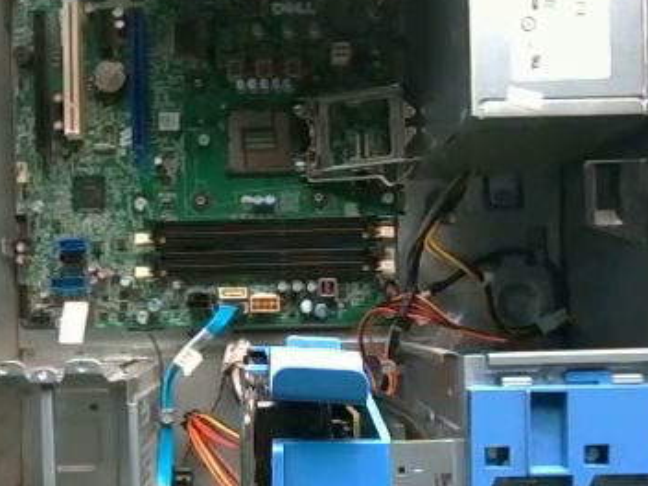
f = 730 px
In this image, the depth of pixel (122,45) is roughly 46.7 cm.
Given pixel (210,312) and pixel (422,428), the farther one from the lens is pixel (210,312).
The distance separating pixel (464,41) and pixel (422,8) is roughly 9.4 cm.
